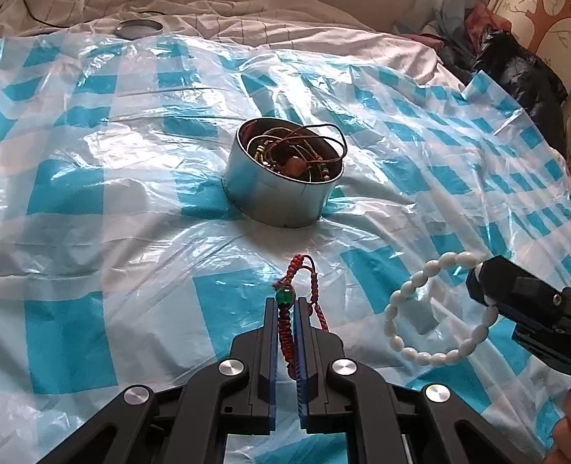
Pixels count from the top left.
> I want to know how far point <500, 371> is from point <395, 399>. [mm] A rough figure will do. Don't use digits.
one hundred ninety-nine millimetres
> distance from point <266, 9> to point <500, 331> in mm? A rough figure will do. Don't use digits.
eight hundred ninety-three millimetres
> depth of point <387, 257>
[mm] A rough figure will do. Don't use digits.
two hundred forty-two millimetres
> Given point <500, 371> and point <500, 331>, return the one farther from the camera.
point <500, 331>
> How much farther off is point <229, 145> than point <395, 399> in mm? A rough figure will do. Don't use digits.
two hundred twenty-five millimetres
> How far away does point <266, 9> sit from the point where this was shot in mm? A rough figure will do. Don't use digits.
six hundred ninety-four millimetres
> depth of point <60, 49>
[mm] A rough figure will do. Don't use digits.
three hundred fourteen millimetres
